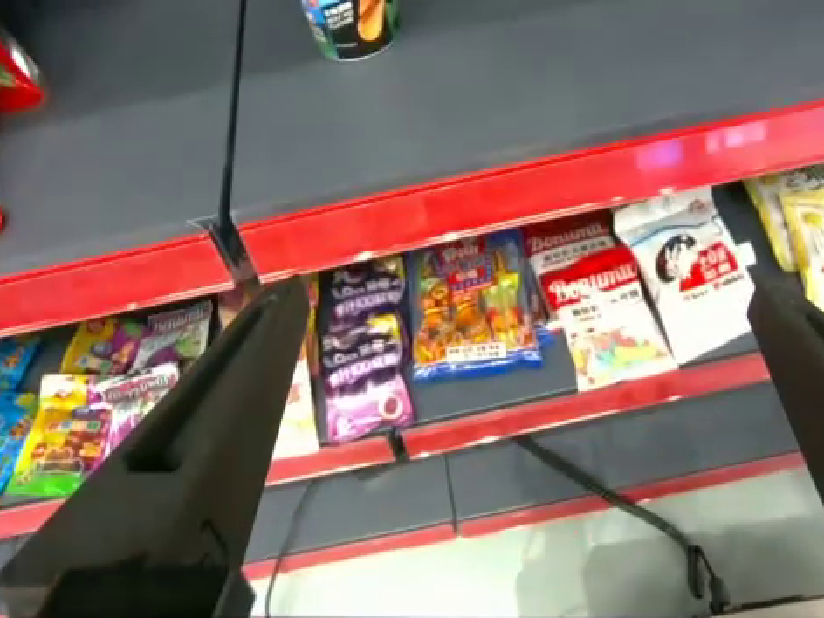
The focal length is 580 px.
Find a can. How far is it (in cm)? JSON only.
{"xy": [360, 35], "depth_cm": 40.5}
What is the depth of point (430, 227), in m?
0.366
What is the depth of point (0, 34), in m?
0.439
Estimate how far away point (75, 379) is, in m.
0.772
